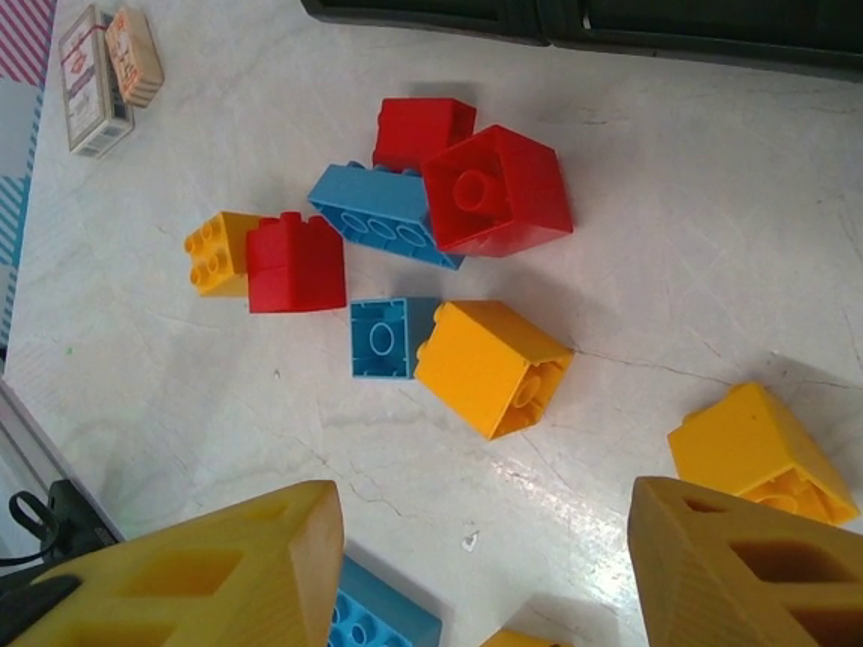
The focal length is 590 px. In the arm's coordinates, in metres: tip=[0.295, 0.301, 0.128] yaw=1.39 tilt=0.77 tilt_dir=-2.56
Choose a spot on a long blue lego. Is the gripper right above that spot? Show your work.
Long blue lego: pixel (376, 205)
Spot straight below the gripper: (673, 424)
Gap right in the picture ≈ -0.100 m
Gap up in the picture ≈ 0.076 m
Picture right, in the arm's axes = (cos(yaw), sin(yaw)) = (cos(1.39), sin(1.39)) = (0.180, 0.984)
Picture up, in the arm's axes = (-sin(yaw), cos(yaw)) = (-0.984, 0.180)
Move = gap right × picture right + gap up × picture up = -0.100 × (0.180, 0.984) + 0.076 × (-0.984, 0.180) = (-0.093, -0.085) m
Target = tip + move = (0.295, 0.301) + (-0.093, -0.085) = (0.202, 0.216) m
Distance to move = √((-0.093)² + (-0.085)²) = 0.126 m
Lined up (within 0.02 m)? 0.126 ≥ 0.02, so no
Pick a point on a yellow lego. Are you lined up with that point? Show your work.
Yellow lego: pixel (489, 363)
Spot straight below the gripper: (673, 424)
Gap right in the picture ≈ -0.054 m
Gap up in the picture ≈ 0.019 m
Picture right, in the arm's axes = (cos(yaw), sin(yaw)) = (cos(1.39), sin(1.39)) = (0.180, 0.984)
Picture up, in the arm's axes = (-sin(yaw), cos(yaw)) = (-0.984, 0.180)
Move = gap right × picture right + gap up × picture up = -0.054 × (0.180, 0.984) + 0.019 × (-0.984, 0.180) = (-0.028, -0.050) m
Target = tip + move = (0.295, 0.301) + (-0.028, -0.050) = (0.267, 0.251) m
Distance to move = √((-0.028)² + (-0.050)²) = 0.057 m
Lined up (within 0.02 m)? 0.057 ≥ 0.02, so no
